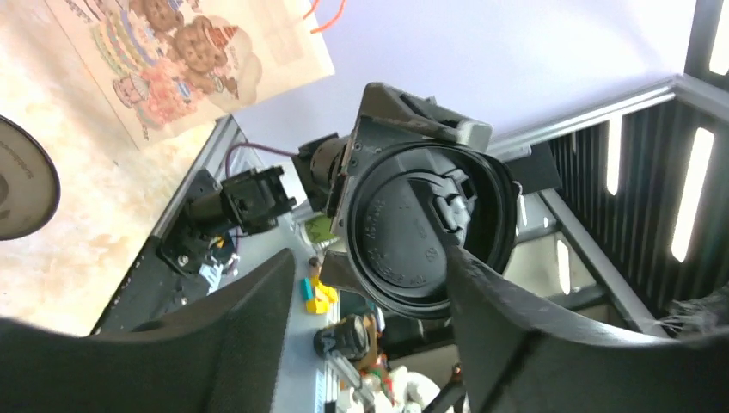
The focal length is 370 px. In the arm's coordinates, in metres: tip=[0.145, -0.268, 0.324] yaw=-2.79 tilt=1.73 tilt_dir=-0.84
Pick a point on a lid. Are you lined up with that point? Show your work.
Lid: at (28, 175)
Spot straight below the gripper: left of the picture
Error right in the picture ≈ -0.084 m, ignoring height (the point only appears right of the landing spot because of the viewpoint)
Error up in the picture ≈ 0.117 m
Picture right, in the arm's axes = (cos(yaw), sin(yaw)) = (cos(-2.79), sin(-2.79)) = (-0.939, -0.344)
Picture up, in the arm's axes = (-sin(yaw), cos(yaw)) = (0.344, -0.939)
Move = error right * picture right + error up * picture up = -0.084 * (-0.939, -0.344) + 0.117 * (0.344, -0.939) = (0.119, -0.081) m
Target = tip + move = (0.145, -0.268) + (0.119, -0.081) = (0.264, -0.349) m
Length of the move = sqrt(0.119^2 + (-0.081)^2) = 0.144 m
Lined up (within 0.02 m)? 0.144 >= 0.02, so no
